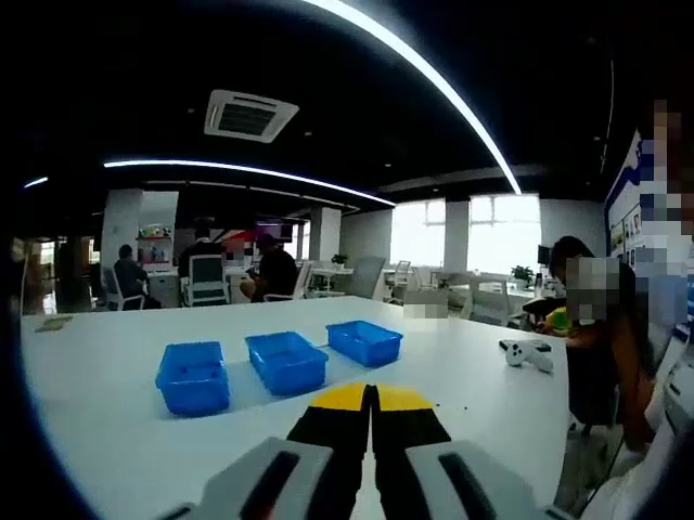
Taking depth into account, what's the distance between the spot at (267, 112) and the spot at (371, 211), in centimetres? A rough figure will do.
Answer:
The distance separating the spot at (267, 112) and the spot at (371, 211) is roughly 428 centimeters.
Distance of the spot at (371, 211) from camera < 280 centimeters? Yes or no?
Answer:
no
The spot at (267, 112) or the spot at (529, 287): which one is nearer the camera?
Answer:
From the camera's viewpoint, the closer of the spot at (267, 112) and the spot at (529, 287) is the spot at (267, 112).
